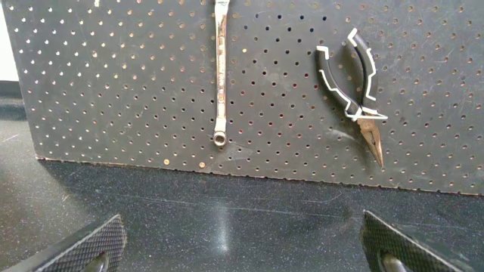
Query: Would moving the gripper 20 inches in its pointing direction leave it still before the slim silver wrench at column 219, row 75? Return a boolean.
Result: false
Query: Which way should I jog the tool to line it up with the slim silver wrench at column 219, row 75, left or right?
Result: left
